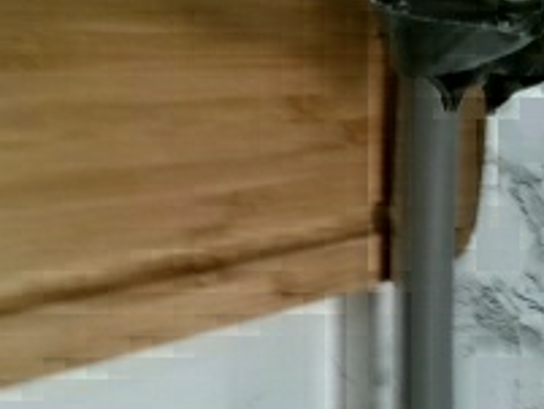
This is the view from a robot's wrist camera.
How far away does the spot at pixel 77,20 sit from the point where this was shot? Somewhere near 17.6 centimetres.
For this photo, is the spot at pixel 499,277 or the spot at pixel 33,364 closer to the camera? The spot at pixel 33,364 is closer to the camera.
If you measured straight from the spot at pixel 33,364 to the spot at pixel 77,20 with a ruler, what would you get? Just about 7.0 centimetres.
